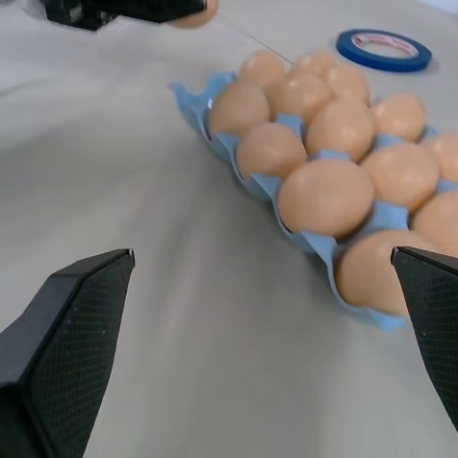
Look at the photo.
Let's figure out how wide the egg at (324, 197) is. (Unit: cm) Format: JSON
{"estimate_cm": 4.6}
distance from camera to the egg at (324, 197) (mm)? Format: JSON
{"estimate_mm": 182}
